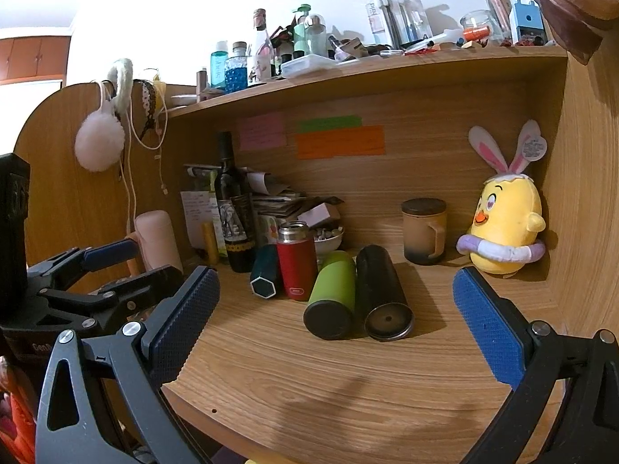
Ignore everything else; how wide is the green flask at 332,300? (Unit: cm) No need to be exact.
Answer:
6 cm
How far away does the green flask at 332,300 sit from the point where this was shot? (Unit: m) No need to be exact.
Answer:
0.33 m
